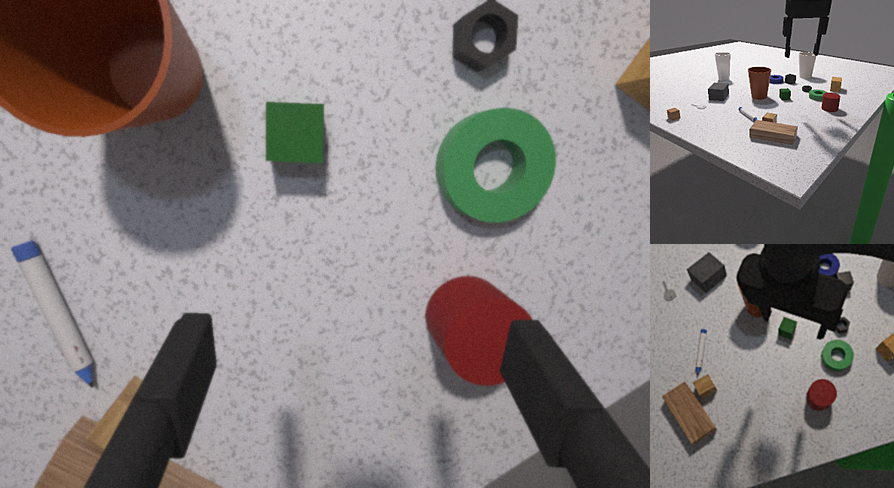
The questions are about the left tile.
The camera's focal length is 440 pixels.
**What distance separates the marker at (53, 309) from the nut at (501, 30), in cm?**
It comes to 32.6 cm.

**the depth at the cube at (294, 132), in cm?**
I'd estimate 24.6 cm.

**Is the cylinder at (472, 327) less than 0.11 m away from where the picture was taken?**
nope

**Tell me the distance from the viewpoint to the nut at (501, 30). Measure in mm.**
Depth: 259 mm.

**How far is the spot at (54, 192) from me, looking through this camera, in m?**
Looks like 0.281 m.

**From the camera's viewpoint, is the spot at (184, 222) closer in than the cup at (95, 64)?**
nope

